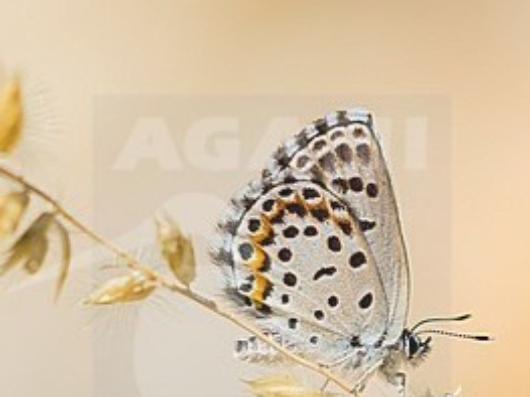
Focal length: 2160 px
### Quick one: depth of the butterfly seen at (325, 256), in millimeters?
126 mm, roughly.

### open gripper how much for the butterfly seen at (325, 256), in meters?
0.011 m, roughly.

